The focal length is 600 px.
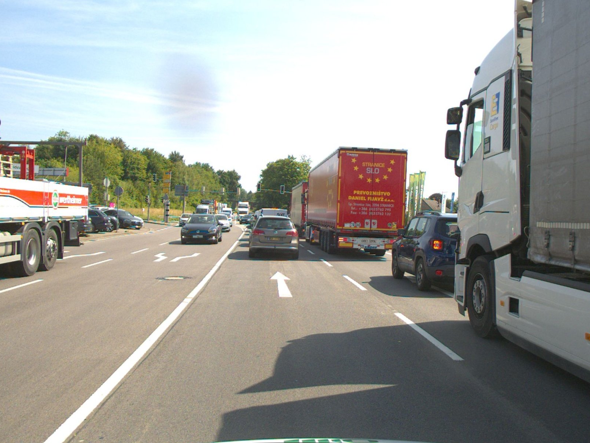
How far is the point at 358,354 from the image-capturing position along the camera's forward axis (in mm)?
6673

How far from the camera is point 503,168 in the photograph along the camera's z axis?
7209mm

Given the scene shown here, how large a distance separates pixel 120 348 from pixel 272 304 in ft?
12.5

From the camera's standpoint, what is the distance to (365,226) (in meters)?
22.2

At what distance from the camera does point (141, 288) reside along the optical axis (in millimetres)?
12044

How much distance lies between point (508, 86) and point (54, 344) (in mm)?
6153

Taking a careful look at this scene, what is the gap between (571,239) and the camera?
5.48 meters

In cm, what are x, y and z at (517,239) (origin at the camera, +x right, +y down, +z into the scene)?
(255, 20, 680)

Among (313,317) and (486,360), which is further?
(313,317)

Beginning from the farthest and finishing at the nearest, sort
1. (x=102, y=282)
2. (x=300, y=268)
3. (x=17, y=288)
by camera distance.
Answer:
(x=300, y=268) → (x=102, y=282) → (x=17, y=288)

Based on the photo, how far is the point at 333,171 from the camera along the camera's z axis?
78.1ft

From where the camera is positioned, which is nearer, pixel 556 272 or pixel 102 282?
pixel 556 272

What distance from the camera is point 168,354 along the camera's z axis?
6.58 m

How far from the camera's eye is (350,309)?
971 cm

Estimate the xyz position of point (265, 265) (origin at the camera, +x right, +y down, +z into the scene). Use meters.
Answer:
(-0.87, 1.24, 17.57)

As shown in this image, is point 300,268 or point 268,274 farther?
point 300,268

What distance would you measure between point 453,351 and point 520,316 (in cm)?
83

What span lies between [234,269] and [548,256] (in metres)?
11.0

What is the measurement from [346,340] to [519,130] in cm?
309

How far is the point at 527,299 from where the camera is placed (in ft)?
21.1

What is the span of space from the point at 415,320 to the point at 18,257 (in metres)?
8.91

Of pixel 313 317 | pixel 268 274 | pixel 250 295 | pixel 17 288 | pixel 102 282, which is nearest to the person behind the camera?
pixel 313 317

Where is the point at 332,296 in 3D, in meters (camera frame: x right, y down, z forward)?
(0.71, 1.34, 11.12)
